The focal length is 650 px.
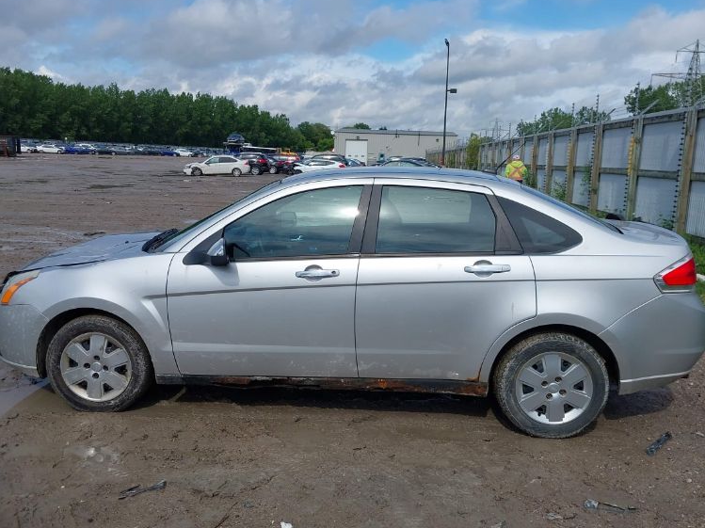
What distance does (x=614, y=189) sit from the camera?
1528 centimetres

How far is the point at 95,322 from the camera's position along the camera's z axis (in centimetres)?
448

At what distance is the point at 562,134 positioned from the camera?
20622mm

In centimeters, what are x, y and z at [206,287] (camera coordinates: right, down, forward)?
(-97, 16, 437)

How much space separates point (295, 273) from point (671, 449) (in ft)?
8.91

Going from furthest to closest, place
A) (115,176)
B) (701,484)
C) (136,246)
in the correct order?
(115,176)
(136,246)
(701,484)

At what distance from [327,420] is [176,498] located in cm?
131

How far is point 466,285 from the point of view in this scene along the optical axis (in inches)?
164

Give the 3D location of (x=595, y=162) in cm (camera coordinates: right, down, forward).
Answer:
(622, -260, 1648)

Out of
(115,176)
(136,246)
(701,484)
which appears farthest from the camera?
(115,176)

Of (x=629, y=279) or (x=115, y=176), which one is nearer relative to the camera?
(x=629, y=279)

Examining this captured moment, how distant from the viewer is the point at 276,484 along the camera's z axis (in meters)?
3.72

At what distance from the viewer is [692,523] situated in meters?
3.36

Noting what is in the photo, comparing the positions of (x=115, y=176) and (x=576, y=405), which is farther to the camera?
(x=115, y=176)

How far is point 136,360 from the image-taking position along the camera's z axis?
452 centimetres

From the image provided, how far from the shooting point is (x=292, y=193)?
453cm

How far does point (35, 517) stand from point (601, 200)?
15.4m

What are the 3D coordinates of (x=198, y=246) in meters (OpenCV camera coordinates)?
(-1.05, -0.12, 4.46)

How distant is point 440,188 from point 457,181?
14 cm

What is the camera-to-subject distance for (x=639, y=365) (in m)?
4.19

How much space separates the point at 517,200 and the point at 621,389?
1.42 m

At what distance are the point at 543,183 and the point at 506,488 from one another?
20.8 m

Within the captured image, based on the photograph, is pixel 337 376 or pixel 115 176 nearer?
pixel 337 376
